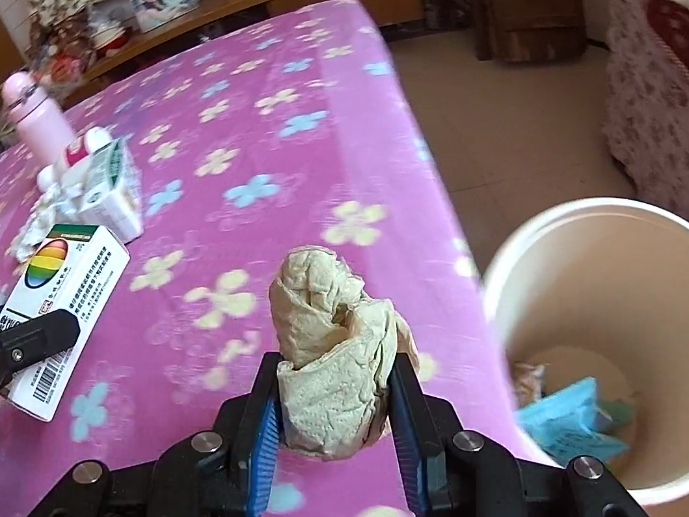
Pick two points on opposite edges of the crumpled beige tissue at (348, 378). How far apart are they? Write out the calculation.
Physical size: about 5.7 cm
Endpoints: (335, 254), (356, 452)
Size in pixels = sqrt((356 - 335)^2 + (452 - 254)^2) = 199 px
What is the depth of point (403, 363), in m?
0.103
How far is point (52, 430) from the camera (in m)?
0.209
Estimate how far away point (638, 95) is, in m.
0.564
